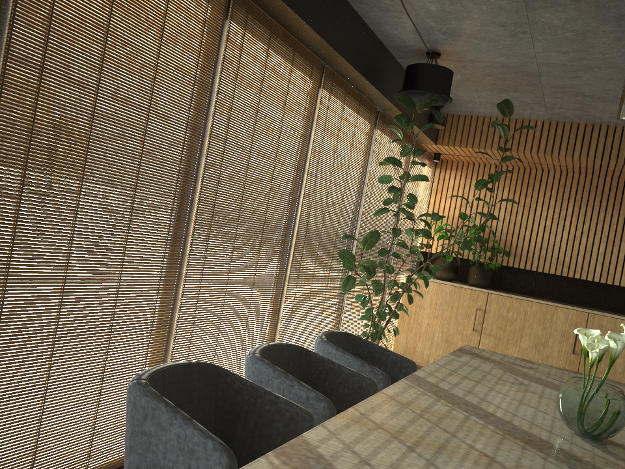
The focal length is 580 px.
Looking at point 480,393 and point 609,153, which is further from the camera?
point 609,153

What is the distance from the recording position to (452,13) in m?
4.54

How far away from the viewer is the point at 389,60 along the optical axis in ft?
18.7

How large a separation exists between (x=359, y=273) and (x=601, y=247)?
3598mm

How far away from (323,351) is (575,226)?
219 inches

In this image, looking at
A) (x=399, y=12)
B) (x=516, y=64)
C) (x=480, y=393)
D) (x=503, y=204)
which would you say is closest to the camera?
(x=480, y=393)

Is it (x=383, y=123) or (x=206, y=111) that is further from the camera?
(x=383, y=123)

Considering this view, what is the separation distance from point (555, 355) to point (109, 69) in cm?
660

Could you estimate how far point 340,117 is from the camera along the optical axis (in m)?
5.46

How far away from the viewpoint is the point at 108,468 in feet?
10.9

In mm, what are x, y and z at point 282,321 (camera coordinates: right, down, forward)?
(-261, 766, 5073)

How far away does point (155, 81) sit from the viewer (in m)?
3.18

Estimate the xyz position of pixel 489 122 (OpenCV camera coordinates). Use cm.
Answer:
(231, -145, 756)

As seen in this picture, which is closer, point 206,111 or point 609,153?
point 206,111

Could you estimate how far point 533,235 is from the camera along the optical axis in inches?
324

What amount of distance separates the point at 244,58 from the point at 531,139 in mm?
4618

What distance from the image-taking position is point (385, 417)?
7.72 feet

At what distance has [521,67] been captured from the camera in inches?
216

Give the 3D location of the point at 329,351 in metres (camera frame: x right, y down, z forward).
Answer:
(0.11, 0.77, 3.81)

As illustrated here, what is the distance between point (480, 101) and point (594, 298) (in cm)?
331

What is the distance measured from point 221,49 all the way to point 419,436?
2667 millimetres

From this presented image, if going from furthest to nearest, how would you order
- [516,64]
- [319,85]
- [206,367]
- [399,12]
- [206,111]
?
[516,64] → [319,85] → [399,12] → [206,111] → [206,367]

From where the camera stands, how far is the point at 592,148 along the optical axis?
696 centimetres
